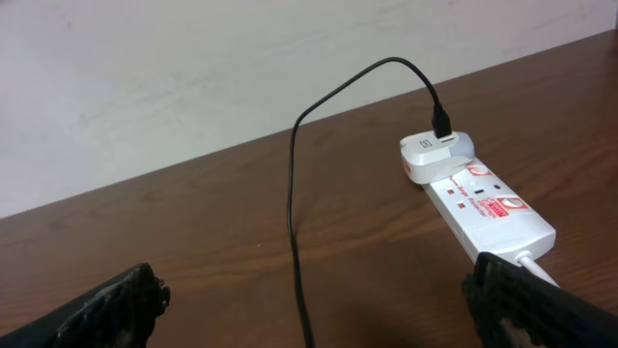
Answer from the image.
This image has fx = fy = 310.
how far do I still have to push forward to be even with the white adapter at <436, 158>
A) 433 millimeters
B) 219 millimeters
B
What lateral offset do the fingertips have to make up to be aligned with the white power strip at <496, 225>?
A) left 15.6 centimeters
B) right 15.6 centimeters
B
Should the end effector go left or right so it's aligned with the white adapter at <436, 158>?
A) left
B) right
B
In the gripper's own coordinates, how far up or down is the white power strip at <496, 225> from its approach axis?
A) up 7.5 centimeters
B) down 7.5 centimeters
B
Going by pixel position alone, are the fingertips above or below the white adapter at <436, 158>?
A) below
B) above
A
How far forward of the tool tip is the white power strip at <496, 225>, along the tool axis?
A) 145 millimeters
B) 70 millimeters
A
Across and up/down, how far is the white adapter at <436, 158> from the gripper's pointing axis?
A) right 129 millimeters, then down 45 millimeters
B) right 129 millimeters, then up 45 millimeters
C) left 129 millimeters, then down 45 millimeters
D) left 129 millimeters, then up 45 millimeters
A
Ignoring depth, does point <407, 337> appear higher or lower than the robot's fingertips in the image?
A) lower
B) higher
A
